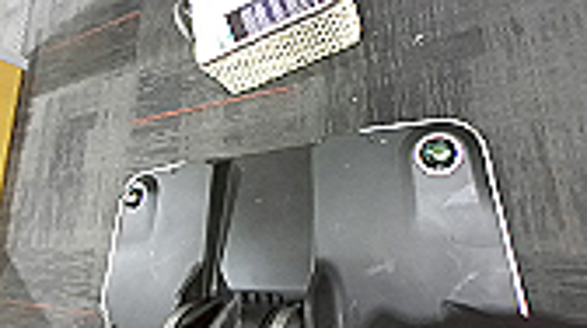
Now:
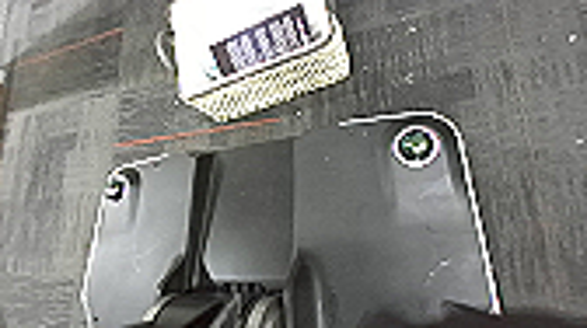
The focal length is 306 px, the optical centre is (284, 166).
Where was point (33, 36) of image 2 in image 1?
[55, 24]
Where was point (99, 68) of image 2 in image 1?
[117, 50]
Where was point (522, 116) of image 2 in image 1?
[533, 69]
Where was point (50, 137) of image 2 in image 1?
[71, 118]
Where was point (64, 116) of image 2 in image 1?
[85, 97]
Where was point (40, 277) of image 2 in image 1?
[62, 249]
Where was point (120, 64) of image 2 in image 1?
[137, 45]
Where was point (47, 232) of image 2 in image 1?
[68, 206]
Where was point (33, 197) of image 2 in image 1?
[55, 174]
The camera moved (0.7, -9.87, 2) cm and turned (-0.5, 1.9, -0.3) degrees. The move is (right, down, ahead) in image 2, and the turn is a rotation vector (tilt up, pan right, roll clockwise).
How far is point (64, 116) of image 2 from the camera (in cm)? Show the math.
Same point in image 1: (85, 97)
Lens distortion: small
Corrected for the turn = (85, 97) rotated by (0.5, -1.9, 0.3) degrees = (70, 91)
Parallax in y = 91 - 116 = -25 px
Pixels from centre = 91 - 166 = -75 px
Depth = (focal length * move down - pixels from centre * move ahead) / parallax = (306 * (-9.87) - (-75) * 2) / (-25) = (-3020.22 - (-150)) / (-25) = -2870.22 / (-25) = 114.8 cm
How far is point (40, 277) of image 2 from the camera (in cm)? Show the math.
Same point in image 1: (62, 249)
Lens distortion: small
Corrected for the turn = (62, 249) rotated by (0.5, -1.9, 0.3) degrees = (46, 247)
Parallax in y = 247 - 277 = -30 px
Pixels from centre = 247 - 166 = 81 px
Depth = (focal length * move down - pixels from centre * move ahead) / parallax = (306 * (-9.87) - 81 * 2) / (-30) = (-3020.22 - 162) / (-30) = -3182.22 / (-30) = 106.1 cm
